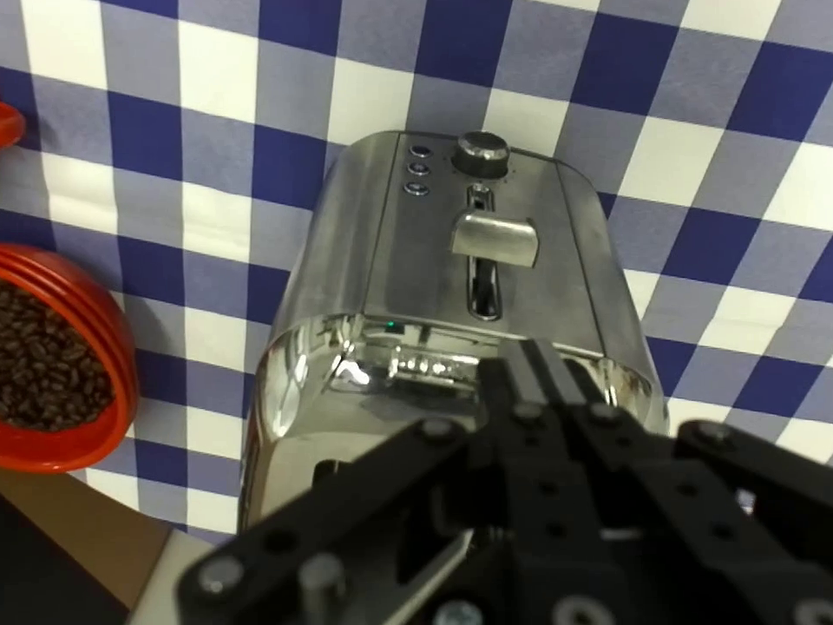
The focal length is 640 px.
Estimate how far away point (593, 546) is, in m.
0.086
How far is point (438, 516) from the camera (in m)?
0.123
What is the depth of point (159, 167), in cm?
36.5
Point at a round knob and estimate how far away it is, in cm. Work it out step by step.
Pixel: (482, 155)
Opposite edges: (455, 150), (508, 160)
Apparent size = √((508 − 455)² + (160 − 150)²) = 54 px
Real size ≈ 2.4 cm
Distance = focal length × real size / apparent size = 640 × 2.4 / 54 = 28.4 cm
